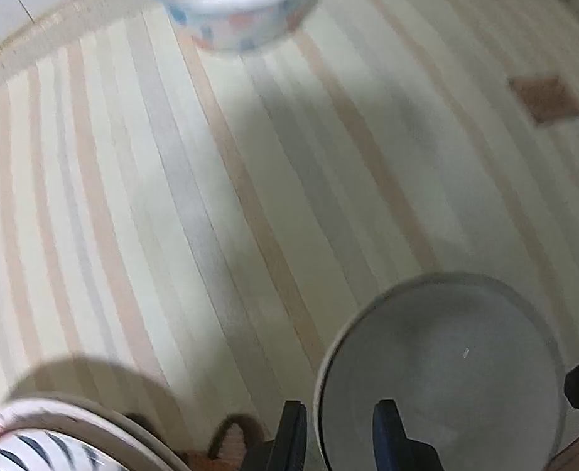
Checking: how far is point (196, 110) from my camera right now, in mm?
250 mm
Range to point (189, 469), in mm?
167 mm
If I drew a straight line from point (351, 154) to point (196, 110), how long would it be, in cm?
10.9 cm
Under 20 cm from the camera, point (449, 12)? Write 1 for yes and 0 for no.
0
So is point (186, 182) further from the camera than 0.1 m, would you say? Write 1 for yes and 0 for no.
1
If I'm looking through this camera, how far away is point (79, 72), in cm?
27.1 cm
